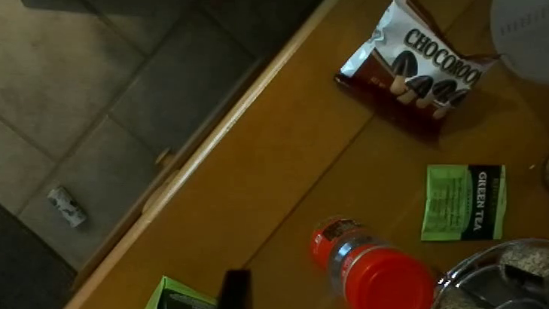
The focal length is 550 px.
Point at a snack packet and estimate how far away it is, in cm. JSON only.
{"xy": [406, 74], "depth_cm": 41.9}
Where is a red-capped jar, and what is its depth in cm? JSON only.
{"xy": [379, 278], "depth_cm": 34.1}
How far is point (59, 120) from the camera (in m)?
1.250
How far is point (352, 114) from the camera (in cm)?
44.6
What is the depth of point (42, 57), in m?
1.219
